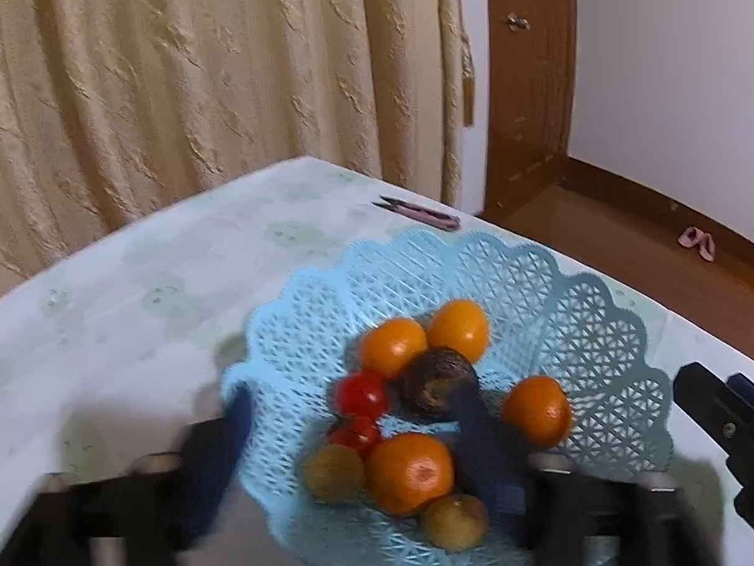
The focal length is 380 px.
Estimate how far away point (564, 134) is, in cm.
195.5
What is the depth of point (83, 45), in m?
0.345
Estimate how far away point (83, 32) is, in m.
0.336
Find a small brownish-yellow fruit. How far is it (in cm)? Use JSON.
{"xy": [453, 522], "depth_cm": 12.8}
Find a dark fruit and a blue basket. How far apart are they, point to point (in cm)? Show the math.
Dark fruit: pixel (436, 373), depth ≈ 18.7 cm
Blue basket: pixel (557, 325), depth ≈ 21.0 cm
Difference across the image ≈ 8.5 cm
Depth difference = 21.0 − 18.7 = 2.3 cm
Distance = √(difference across the image² + depth difference²) = √(8.5² + 2.3²) = 8.8 cm
